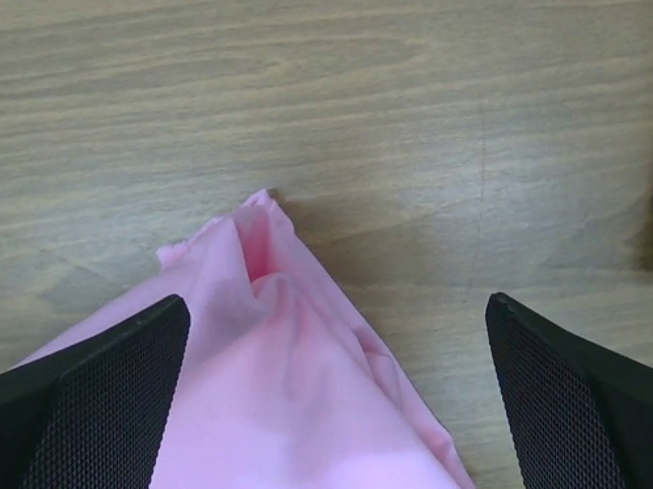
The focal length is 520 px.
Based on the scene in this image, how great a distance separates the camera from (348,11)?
0.233 meters

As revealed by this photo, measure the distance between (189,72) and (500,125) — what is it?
0.146 m

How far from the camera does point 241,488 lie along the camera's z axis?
208 mm

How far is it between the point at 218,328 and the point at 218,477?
0.068m

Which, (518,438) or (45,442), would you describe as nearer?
(45,442)

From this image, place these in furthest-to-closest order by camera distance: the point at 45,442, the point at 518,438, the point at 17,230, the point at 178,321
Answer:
1. the point at 17,230
2. the point at 178,321
3. the point at 518,438
4. the point at 45,442

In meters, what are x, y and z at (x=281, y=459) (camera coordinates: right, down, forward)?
(-0.017, 0.083, 0.201)

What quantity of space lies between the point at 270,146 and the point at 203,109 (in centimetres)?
3.5

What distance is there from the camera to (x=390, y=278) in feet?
0.799

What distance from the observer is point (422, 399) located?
24.9 cm

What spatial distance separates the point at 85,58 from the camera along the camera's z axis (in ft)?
0.793

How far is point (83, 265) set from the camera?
0.825 feet

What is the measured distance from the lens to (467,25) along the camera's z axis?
0.755 feet

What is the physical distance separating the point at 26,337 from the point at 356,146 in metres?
0.184

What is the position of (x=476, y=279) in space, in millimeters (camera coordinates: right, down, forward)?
(71, 17, 241)

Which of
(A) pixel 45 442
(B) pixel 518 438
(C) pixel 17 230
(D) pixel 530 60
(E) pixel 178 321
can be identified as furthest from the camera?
(C) pixel 17 230

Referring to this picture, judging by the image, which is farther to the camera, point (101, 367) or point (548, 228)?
point (548, 228)

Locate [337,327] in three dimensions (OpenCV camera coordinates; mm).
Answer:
(5, 34, 211)

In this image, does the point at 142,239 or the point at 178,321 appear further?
the point at 142,239

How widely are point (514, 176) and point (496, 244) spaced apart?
0.033 m

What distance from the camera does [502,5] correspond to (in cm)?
22.8

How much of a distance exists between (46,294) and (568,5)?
280mm

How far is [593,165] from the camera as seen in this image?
0.764 ft
